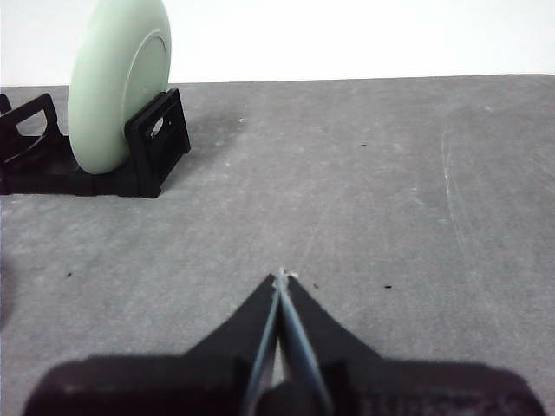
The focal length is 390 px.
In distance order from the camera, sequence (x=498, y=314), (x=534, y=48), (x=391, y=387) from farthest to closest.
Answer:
(x=534, y=48), (x=498, y=314), (x=391, y=387)

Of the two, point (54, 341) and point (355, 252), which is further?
point (355, 252)

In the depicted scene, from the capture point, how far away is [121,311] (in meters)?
0.276

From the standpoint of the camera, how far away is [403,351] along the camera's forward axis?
239mm

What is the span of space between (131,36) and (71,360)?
0.255m

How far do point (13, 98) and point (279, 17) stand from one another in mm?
501

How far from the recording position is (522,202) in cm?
36.2

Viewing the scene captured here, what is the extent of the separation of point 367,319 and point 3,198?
0.393m

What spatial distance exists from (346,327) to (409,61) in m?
0.573

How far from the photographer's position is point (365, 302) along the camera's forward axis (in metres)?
0.272

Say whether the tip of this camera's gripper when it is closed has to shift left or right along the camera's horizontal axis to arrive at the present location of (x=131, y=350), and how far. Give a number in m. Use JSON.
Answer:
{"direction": "left", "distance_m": 0.097}

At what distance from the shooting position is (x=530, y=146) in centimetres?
45.3

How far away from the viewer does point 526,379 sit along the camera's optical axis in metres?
0.220

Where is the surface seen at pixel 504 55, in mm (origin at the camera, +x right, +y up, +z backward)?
(373, 257, -666)

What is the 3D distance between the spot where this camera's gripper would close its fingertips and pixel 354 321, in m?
0.143

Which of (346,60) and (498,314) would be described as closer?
(498,314)

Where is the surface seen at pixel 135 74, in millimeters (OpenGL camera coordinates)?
(-136, 120, -358)

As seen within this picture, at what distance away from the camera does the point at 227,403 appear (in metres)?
0.053

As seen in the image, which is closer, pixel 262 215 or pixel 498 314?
pixel 498 314

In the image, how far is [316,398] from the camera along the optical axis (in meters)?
0.077

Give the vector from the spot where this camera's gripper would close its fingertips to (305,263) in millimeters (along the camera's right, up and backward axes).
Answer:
(17, -19, -174)

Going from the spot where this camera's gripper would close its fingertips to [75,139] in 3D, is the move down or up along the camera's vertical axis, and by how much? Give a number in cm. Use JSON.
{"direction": "up", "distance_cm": 8.3}

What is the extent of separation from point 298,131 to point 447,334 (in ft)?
1.122

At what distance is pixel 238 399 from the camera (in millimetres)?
61

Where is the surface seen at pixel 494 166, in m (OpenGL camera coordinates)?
(0.224, 0.043, -0.419)

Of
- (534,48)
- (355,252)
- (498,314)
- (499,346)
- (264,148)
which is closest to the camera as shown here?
(499,346)

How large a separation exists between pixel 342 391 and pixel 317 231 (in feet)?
0.922
